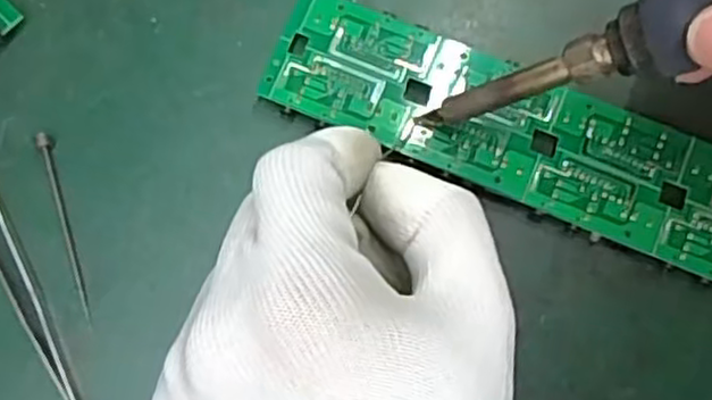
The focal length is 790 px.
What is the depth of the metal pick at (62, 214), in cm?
25.2
